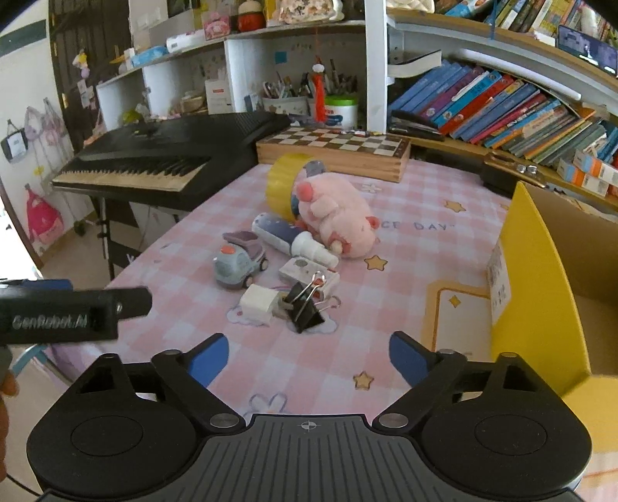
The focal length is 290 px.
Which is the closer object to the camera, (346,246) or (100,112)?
(346,246)

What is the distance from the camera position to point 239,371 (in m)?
0.22

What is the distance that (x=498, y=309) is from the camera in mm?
227

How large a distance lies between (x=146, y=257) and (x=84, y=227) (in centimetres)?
230.6

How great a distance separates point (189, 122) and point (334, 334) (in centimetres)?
77.1

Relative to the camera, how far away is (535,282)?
159 millimetres

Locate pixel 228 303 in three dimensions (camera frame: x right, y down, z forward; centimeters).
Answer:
(-8.2, 3.6, 28.1)

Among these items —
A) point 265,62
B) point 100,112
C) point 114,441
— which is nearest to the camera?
point 114,441

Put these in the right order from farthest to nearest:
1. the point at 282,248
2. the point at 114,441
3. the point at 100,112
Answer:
the point at 100,112, the point at 282,248, the point at 114,441

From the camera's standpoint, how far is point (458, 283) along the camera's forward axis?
286 millimetres

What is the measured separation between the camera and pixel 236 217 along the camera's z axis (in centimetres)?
40.5

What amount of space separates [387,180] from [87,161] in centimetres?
100.8

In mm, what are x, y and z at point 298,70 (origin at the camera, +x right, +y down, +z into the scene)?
(-38, -632, 775)

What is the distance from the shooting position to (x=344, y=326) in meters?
0.26

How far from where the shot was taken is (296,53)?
0.75 m

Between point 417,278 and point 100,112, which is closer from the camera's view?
point 417,278

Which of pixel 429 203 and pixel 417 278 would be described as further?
pixel 429 203

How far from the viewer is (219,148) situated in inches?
22.13

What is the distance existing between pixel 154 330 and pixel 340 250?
0.21 metres

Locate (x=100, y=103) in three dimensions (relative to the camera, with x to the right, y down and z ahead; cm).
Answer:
(-94.0, -73.3, 87.7)

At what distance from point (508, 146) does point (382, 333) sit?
1.939 ft

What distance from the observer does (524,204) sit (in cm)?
20.1

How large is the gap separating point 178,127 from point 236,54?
27.4 cm
